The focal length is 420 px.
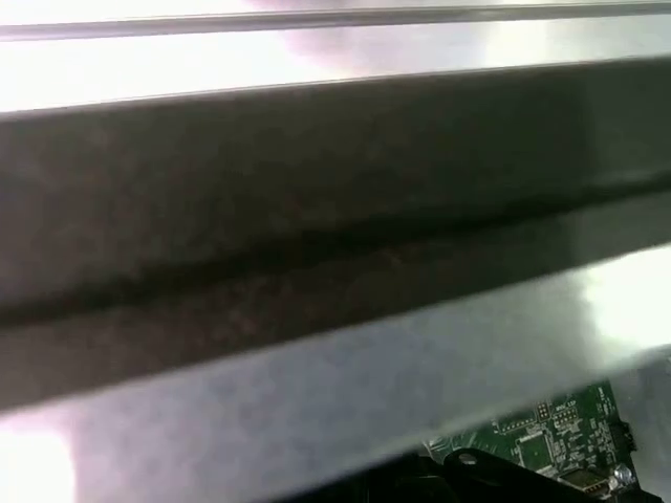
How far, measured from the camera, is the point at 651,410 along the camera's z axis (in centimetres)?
22.2

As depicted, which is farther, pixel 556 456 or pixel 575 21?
pixel 575 21

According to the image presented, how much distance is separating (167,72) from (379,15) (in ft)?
0.368

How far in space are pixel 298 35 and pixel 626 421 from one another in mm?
261

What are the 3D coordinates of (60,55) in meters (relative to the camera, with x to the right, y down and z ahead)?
(-0.117, -0.087, 0.176)

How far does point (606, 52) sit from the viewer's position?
0.806 feet

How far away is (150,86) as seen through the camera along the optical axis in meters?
0.183

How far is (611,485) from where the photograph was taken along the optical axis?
17.9cm

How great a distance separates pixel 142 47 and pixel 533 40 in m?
0.209

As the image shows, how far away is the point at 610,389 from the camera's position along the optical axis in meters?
0.201

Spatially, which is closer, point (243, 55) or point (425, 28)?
point (243, 55)

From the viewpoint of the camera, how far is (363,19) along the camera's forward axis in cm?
21.3

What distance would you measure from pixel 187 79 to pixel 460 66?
0.140m

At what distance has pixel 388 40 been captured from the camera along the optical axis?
0.215 meters

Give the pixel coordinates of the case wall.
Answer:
(316, 209)

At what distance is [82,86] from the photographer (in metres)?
0.176

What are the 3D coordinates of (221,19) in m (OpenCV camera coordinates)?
(-0.053, -0.113, 0.195)

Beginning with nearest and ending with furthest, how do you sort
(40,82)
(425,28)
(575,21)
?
(40,82)
(425,28)
(575,21)
